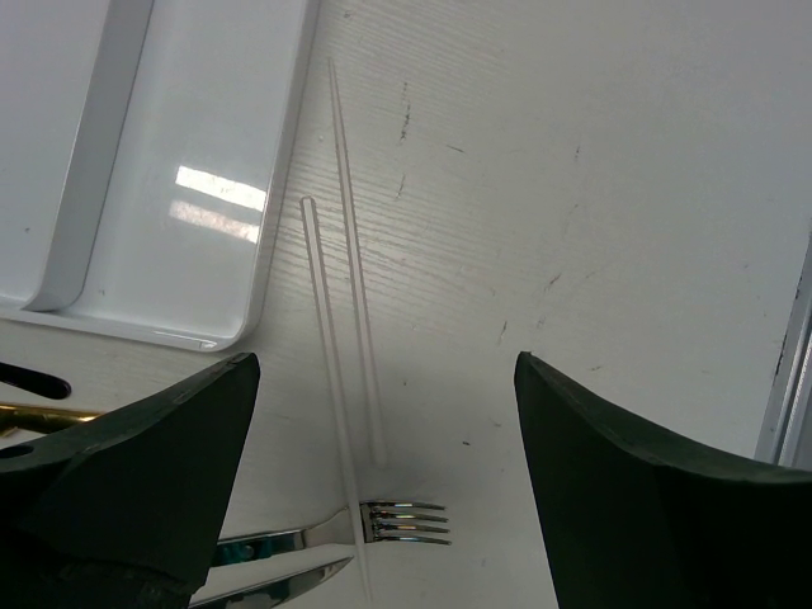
**Question:** Estimate the left/right move needed to align the gripper with the gold handle @ (41,419). In cm, please.
**Answer:** left: 18.6

**Question:** What's the remaining forward stroke to the silver fork @ (390,520) (cm)? Just the number.
**Answer:** 0.6

**Question:** 7 cm forward along the gripper axis — would that still leave it short of the gold handle @ (41,419)? (Y/N)
**Answer:** N

